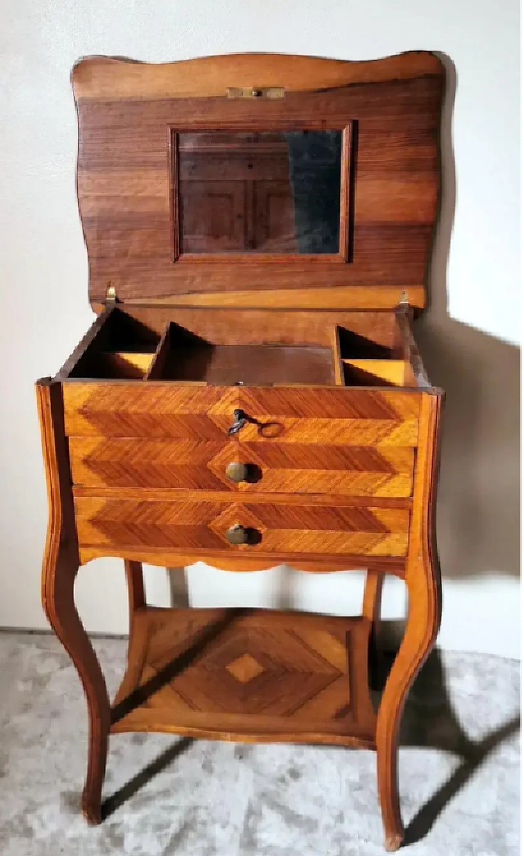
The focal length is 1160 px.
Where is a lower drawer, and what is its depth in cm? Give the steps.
Position in the image: (241, 527)
Edges: (77, 522), (406, 532)
Span in the image = √((406 − 77)² + (532 − 522)²) = 329 px
Physical span ≈ 37.9 cm
Distance from the camera = focal length × physical span / span in the image = 1160 × 37.9 / 329 = 133.6 cm
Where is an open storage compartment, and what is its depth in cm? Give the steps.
Position in the image: (248, 355)
Edges: (79, 345), (415, 350)
Span in the image = √((415 − 79)² + (350 − 345)²) = 336 px
Physical span ≈ 43.1 cm
Distance from the camera = focal length × physical span / span in the image = 1160 × 43.1 / 336 = 148.8 cm
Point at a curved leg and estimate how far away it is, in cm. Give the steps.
Position in the image: (416, 622)
Edges: (385, 845), (437, 396)
Span in the image = √((437 − 385)² + (845 − 396)²) = 452 px
Physical span ≈ 52.5 cm
Distance from the camera = focal length × physical span / span in the image = 1160 × 52.5 / 452 = 134.7 cm
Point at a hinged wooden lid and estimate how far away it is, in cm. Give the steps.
Position in the image: (267, 110)
Edges: (80, 180), (437, 177)
Span in the image = √((437 − 80)² + (180 − 177)²) = 357 px
Physical span ≈ 45.1 cm
Distance from the camera = focal length × physical span / span in the image = 1160 × 45.1 / 357 = 146.5 cm
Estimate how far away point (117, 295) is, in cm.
153.4
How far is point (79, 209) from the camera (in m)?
1.503
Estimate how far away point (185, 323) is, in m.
1.512
